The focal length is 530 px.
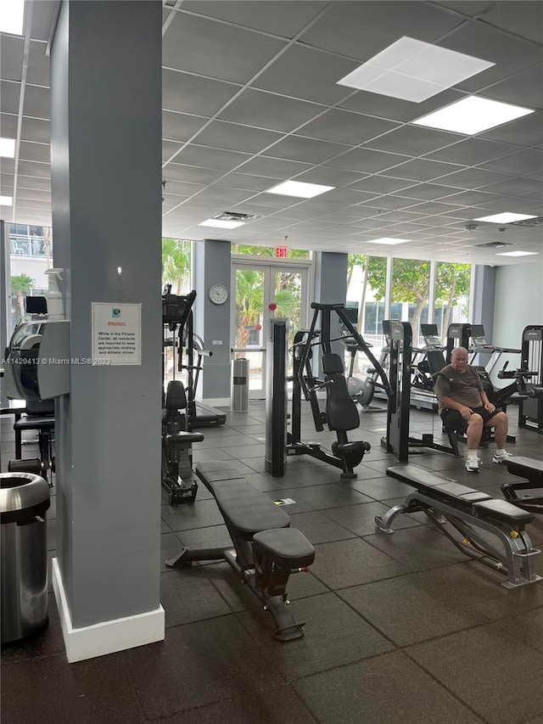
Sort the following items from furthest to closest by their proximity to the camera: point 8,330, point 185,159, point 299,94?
point 8,330 → point 185,159 → point 299,94

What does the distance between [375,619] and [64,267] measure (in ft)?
7.05

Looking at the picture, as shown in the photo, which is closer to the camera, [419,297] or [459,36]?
[459,36]

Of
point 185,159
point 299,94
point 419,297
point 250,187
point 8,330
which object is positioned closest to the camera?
point 299,94

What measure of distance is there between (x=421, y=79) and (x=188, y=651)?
3.20 m

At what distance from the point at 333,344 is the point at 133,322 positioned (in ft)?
24.7

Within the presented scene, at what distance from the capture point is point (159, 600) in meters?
2.49

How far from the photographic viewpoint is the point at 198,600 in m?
2.68

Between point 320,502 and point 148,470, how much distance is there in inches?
88.3

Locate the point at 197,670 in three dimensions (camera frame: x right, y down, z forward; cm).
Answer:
(-30, 124, 214)

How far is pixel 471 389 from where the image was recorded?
5.65 meters

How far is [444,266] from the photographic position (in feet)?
37.3

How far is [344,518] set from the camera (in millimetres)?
3855

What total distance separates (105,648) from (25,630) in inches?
14.9

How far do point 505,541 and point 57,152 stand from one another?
3.02m

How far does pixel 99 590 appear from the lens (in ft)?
7.23

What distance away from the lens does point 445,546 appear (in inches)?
133

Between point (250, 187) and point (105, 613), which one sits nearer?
point (105, 613)

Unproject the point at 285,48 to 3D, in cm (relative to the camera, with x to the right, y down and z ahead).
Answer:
(7, -161, 272)

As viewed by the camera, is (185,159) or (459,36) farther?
(185,159)

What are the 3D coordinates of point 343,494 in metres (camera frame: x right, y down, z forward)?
(0.60, 1.10, 4.41)

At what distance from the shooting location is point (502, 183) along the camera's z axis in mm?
5117

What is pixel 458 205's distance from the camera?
6.01 m
